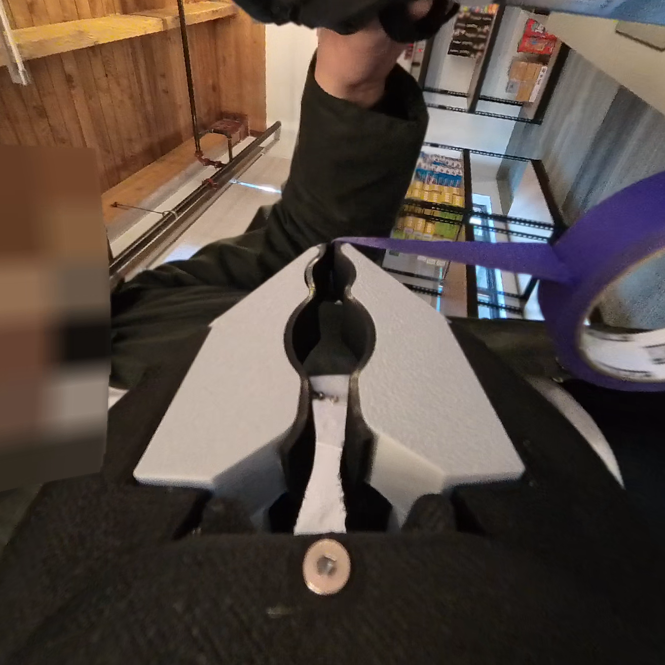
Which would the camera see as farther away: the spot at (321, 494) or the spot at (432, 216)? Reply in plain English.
Of the pair the spot at (321, 494) and the spot at (432, 216), the one farther out is the spot at (432, 216).
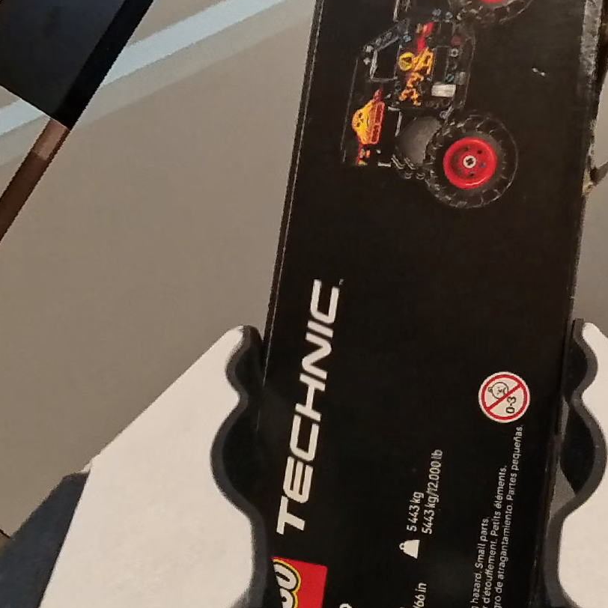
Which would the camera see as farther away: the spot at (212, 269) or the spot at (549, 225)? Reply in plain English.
Of the pair the spot at (212, 269) and the spot at (549, 225), the one farther out is the spot at (212, 269).
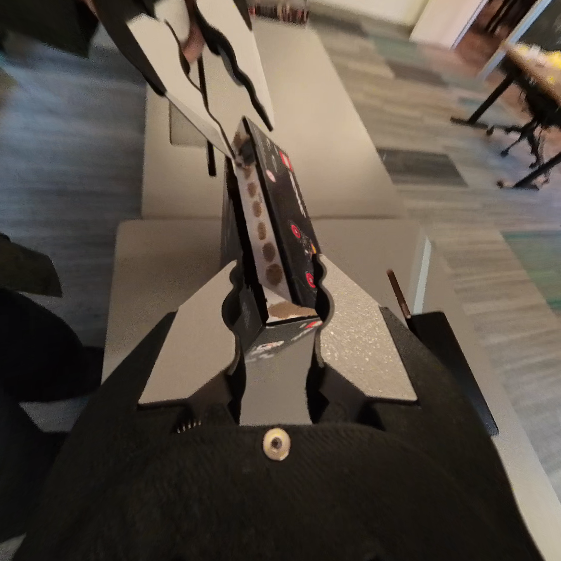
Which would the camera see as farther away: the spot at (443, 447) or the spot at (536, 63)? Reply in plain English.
Of the pair the spot at (443, 447) and the spot at (536, 63), the one farther out is the spot at (536, 63).
